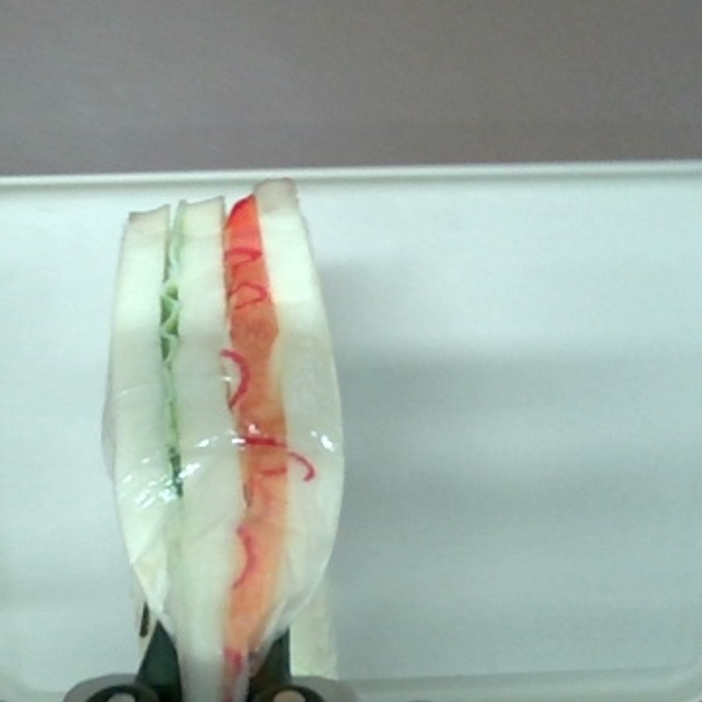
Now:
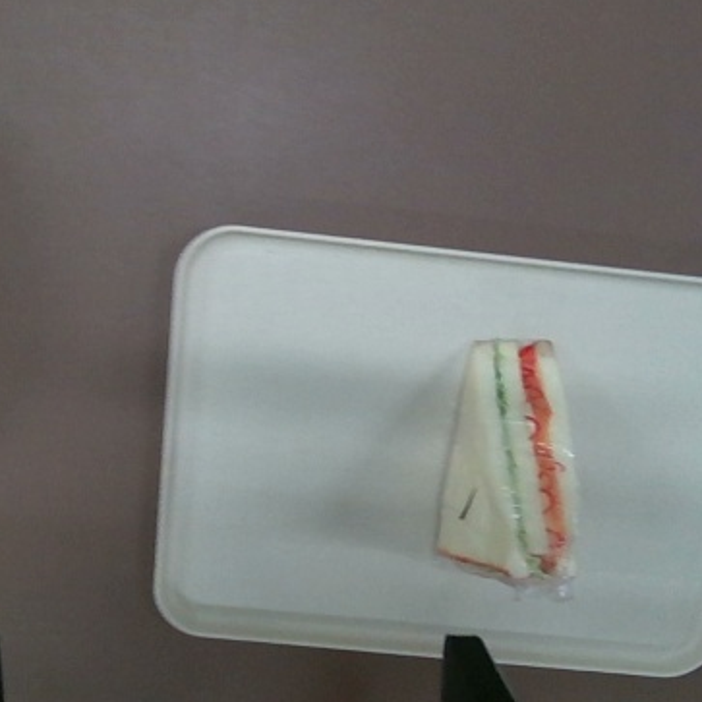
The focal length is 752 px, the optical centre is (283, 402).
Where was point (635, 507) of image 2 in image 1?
[601, 490]
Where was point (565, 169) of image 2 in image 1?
[432, 37]
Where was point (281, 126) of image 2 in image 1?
[29, 31]
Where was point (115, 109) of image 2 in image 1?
out of view
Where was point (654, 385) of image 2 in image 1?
[601, 322]
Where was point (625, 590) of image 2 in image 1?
[605, 602]
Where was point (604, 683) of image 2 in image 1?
out of view
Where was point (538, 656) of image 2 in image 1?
out of view
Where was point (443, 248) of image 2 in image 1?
[281, 171]
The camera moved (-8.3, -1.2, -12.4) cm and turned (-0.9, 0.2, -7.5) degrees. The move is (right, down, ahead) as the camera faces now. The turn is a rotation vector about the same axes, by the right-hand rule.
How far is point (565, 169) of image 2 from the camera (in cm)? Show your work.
Match in image 1: (432, 37)
Lens distortion: small
Corrected for the turn = (432, 37) rotated by (0.9, -0.2, 7.5) degrees = (478, 45)
Shift in y = 45 - 169 = -124 px
Pixels from centre = 45 - 402 = -357 px
Depth = (focal length * move down - pixels from centre * move ahead) / shift = (752 * (-1.2) - (-357) * (-12.4)) / (-124) = (-902.4 - 4426.8) / (-124) = -5329.2 / (-124) = 43.0 cm
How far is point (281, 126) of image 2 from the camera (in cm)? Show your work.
Match in image 1: (29, 31)
Lens distortion: small
Corrected for the turn = (29, 31) rotated by (0.9, -0.2, 7.5) degrees = (76, -15)
Shift in x = 76 - 281 = -205 px
Pixels from centre = 76 - 283 = -207 px
Depth = (focal length * move right - pixels from centre * move ahead) / shift = (752 * (-8.3) - (-207) * (-12.4)) / (-205) = (-6241.6 - 2566.8) / (-205) = -8808.4 / (-205) = 43.0 cm
